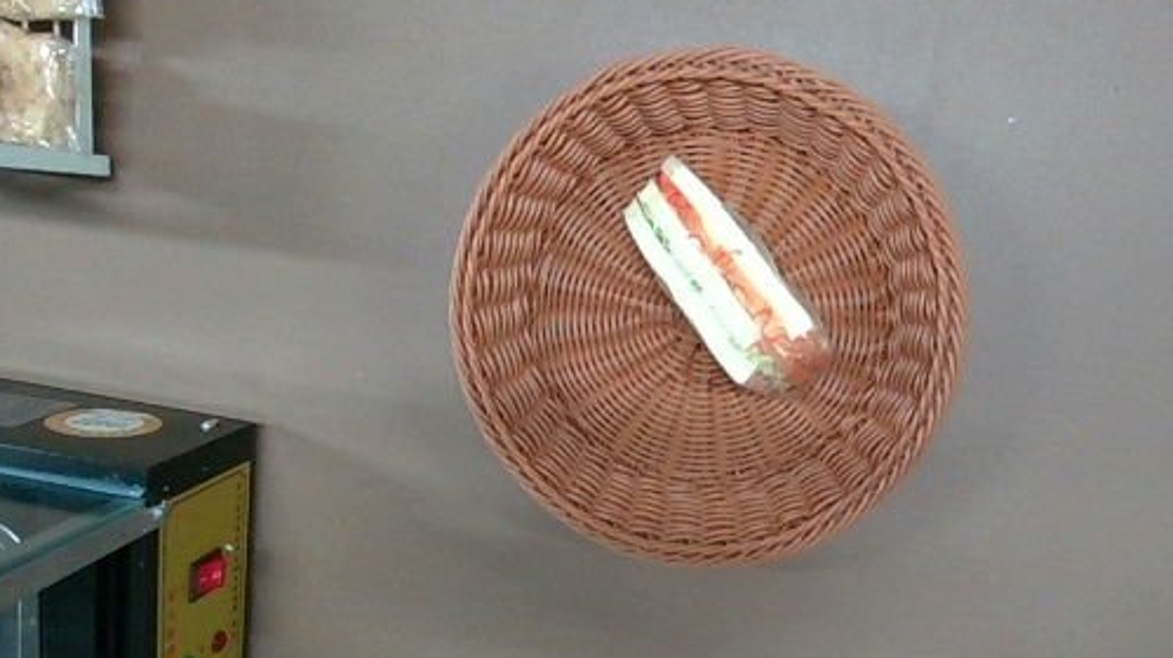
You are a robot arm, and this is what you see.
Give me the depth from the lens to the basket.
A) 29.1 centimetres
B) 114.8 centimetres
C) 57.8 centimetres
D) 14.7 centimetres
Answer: C)
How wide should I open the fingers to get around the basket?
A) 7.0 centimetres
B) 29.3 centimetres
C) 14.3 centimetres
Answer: B)
